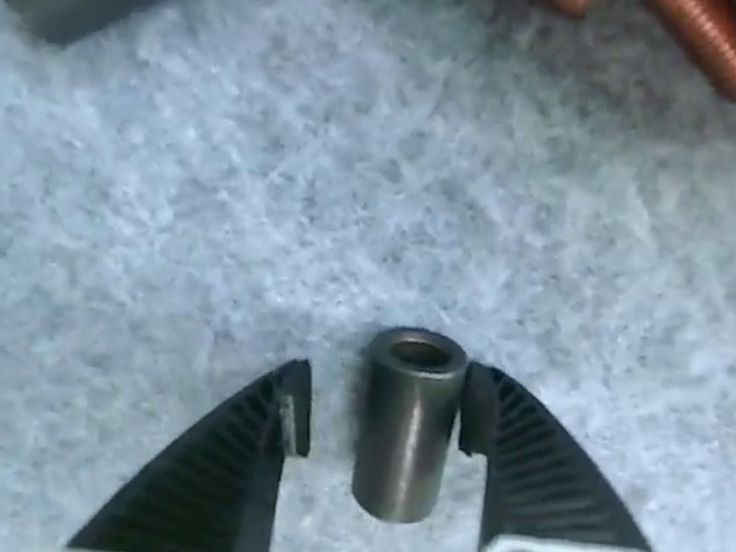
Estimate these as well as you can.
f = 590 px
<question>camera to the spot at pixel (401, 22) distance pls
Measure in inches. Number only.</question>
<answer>3.7</answer>
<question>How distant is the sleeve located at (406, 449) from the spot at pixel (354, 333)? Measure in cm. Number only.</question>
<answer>2.3</answer>
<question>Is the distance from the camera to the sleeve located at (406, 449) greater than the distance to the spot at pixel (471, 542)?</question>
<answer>No.</answer>
